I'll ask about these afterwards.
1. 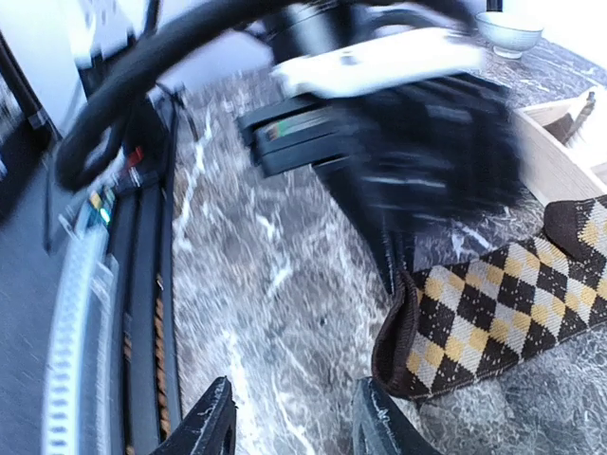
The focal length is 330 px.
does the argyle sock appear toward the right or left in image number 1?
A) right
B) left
A) right

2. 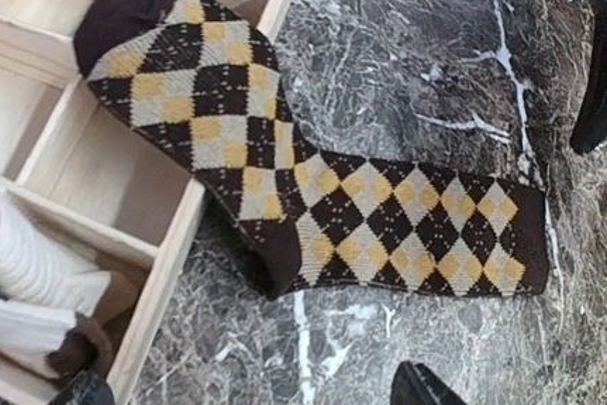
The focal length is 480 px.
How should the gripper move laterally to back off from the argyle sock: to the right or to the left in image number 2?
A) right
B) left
A) right

